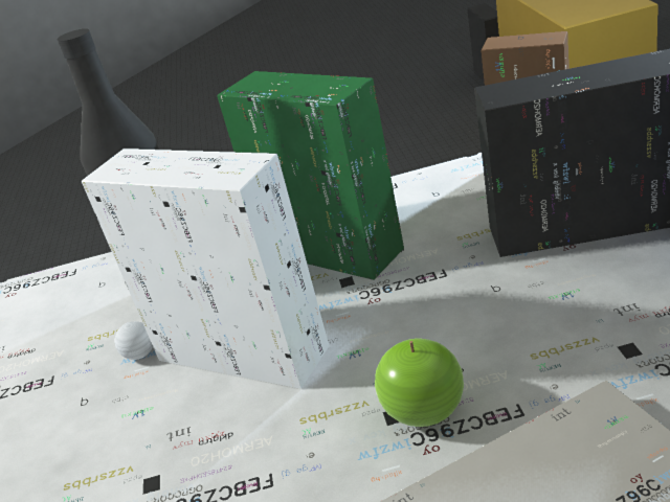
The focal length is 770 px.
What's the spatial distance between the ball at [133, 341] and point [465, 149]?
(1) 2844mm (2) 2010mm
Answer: (2) 2010mm
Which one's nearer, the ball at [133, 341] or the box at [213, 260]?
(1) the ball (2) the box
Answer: (2) the box
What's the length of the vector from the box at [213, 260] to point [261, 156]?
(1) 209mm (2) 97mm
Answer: (2) 97mm
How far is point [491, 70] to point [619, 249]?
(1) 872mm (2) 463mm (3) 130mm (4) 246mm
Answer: (4) 246mm
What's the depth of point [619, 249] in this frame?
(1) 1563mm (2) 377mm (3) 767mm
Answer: (3) 767mm
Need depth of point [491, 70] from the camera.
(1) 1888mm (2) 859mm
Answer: (2) 859mm
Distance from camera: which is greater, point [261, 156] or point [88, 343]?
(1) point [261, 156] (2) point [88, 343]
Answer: (2) point [88, 343]
